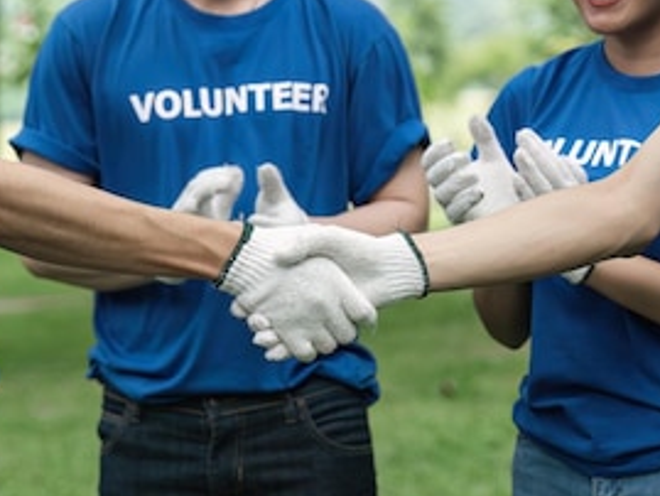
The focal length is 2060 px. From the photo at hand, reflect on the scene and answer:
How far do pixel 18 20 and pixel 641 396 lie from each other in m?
42.1

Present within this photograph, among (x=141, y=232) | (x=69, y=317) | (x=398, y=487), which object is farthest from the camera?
(x=69, y=317)

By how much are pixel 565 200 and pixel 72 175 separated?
1.16 metres

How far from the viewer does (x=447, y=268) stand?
3.72 metres

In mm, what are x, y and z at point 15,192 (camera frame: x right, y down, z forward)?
(-521, -92, 3402)

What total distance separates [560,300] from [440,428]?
6.80m

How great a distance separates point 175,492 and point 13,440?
21.9 ft

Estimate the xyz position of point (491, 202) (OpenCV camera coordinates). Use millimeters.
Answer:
(301, -84, 3857)

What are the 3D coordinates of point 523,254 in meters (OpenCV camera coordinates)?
(0.34, 0.01, 3.69)

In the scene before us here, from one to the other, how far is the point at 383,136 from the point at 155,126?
485 millimetres

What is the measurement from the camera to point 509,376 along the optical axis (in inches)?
500

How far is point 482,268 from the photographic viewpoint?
3.73 meters

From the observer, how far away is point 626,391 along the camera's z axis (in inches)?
151

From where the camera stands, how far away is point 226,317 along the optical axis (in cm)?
418

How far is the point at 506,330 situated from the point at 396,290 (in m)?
0.56

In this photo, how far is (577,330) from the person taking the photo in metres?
3.90

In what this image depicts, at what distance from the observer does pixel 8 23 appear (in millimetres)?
53704

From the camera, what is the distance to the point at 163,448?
419 centimetres

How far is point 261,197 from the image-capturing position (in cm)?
400

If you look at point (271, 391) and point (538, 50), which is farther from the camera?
point (538, 50)

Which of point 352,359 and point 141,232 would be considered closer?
point 141,232

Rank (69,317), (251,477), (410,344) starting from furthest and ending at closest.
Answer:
(69,317)
(410,344)
(251,477)

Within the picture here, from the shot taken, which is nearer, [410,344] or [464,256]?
[464,256]
